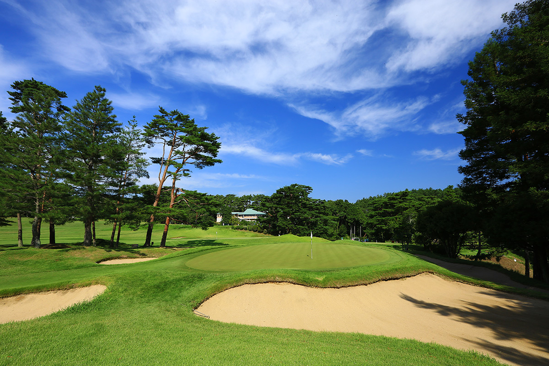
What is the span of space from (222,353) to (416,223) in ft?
97.6

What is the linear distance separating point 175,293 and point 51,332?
14.0ft

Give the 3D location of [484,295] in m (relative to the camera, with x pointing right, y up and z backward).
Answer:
(9.78, -5.24, -10.79)

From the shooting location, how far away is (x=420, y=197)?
56469 mm

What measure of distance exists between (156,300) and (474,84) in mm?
24961

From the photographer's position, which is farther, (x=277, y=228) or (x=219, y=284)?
(x=277, y=228)

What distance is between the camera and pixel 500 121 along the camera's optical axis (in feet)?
45.3

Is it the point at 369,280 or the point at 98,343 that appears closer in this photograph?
the point at 98,343

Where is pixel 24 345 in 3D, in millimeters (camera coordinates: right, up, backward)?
(-5856, -3809, -5434)

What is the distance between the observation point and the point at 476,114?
18094mm

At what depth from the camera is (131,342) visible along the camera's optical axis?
5.84 meters

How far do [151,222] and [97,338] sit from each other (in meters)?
22.0

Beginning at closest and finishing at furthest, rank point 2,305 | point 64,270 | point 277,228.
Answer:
point 2,305
point 64,270
point 277,228

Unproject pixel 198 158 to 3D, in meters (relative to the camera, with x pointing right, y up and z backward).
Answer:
(-9.34, 2.96, -28.61)

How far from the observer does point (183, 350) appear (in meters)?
5.45

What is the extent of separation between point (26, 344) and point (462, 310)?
13.9 metres

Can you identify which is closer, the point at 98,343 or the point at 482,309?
the point at 98,343

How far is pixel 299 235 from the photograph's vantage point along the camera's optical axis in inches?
2190

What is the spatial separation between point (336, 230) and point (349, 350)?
6692 centimetres

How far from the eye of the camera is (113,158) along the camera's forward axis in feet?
74.7

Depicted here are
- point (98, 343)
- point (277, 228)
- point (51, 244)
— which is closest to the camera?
point (98, 343)

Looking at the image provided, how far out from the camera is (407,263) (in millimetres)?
13453

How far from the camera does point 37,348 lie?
5.30 m
